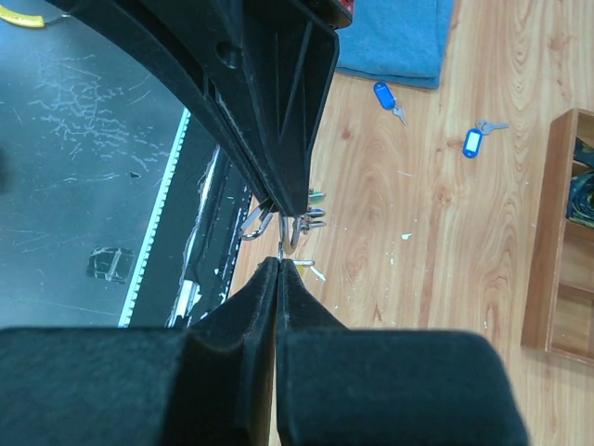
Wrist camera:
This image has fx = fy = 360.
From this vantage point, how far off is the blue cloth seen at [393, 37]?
0.556 m.
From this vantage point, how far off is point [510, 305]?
0.498 m.
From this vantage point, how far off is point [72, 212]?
0.502 m.
